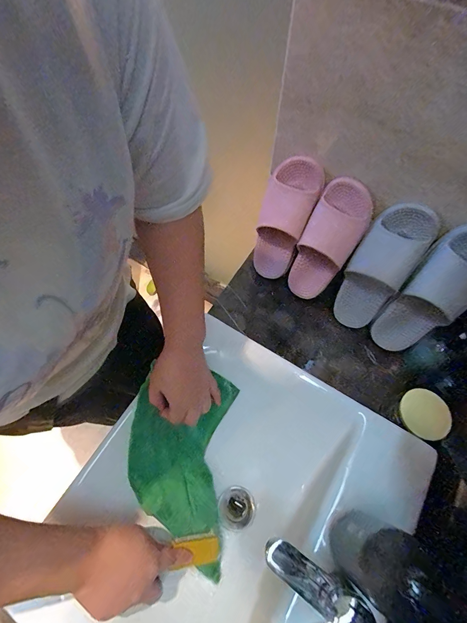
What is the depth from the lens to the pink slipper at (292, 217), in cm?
61.5
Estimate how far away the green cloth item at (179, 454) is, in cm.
47.9
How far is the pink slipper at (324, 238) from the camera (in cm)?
59.1
